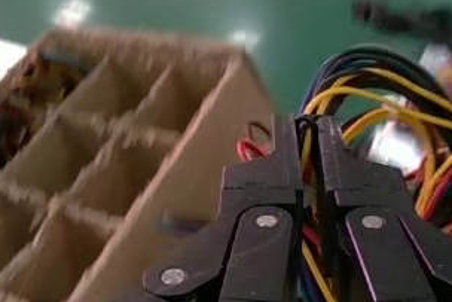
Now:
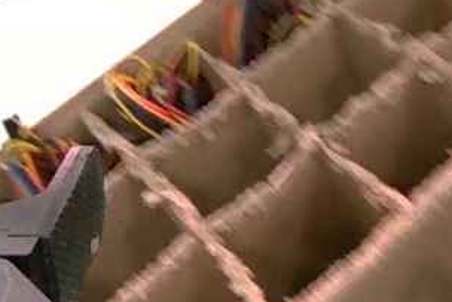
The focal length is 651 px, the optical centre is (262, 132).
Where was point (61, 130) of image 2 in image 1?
out of view
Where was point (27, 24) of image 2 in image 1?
out of view
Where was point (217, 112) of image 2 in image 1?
out of view
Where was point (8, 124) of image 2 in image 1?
out of view
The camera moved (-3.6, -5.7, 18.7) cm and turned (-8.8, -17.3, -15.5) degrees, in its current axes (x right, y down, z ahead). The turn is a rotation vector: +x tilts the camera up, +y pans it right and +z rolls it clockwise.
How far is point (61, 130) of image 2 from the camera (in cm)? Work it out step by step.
In image 1: out of view, so can't triangulate
Estimated depth ≈ 48.0 cm
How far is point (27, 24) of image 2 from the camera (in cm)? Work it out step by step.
In image 1: out of view, so can't triangulate
Estimated depth ≈ 113.7 cm
